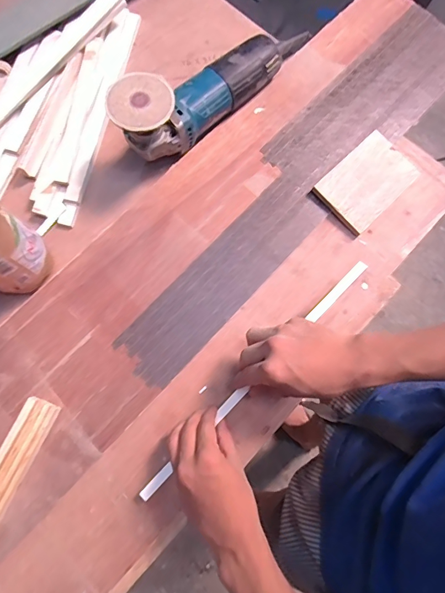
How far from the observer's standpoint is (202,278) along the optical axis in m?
0.522

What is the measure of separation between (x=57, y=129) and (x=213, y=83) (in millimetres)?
227

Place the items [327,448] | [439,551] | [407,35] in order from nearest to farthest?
[439,551] < [327,448] < [407,35]

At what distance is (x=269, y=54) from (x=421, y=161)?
0.260m

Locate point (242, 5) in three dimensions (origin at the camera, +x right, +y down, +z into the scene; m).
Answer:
(0.094, -1.351, 1.844)

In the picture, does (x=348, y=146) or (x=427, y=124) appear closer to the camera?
(x=348, y=146)

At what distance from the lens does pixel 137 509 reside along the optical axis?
0.462m

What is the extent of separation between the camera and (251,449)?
48.0 cm

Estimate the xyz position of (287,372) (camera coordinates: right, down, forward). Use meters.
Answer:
(0.063, 0.073, 0.383)

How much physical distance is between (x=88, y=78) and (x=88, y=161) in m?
0.127

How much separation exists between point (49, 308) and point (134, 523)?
10.90 inches

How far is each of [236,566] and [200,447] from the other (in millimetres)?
108

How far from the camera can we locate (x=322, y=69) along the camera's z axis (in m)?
0.591

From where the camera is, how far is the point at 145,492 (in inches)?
17.67

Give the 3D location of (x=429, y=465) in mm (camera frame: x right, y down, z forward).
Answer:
(195, 159, 374)

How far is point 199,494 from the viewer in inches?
15.16

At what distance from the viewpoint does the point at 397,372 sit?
36.6 cm

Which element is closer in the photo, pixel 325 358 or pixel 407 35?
pixel 325 358

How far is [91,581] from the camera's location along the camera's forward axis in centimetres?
44.4

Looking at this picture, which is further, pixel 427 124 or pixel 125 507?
pixel 427 124

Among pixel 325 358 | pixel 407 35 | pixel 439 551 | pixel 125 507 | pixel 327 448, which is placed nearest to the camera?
pixel 439 551

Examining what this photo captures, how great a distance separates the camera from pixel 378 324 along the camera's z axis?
4.513ft

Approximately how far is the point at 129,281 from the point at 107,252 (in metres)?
0.050
